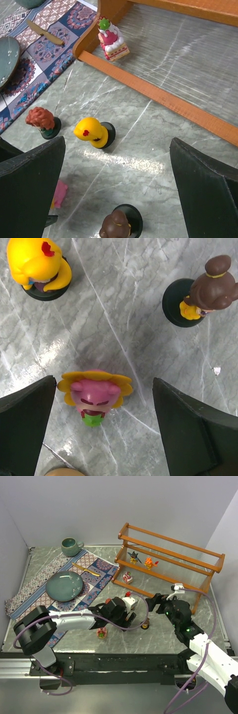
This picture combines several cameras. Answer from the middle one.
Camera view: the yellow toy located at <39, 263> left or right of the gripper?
left
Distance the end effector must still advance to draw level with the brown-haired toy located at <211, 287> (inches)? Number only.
1.8
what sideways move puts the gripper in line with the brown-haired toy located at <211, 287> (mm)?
right: 76
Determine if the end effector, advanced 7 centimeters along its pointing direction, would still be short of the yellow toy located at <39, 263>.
no
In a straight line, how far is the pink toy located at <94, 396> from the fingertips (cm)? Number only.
1.8
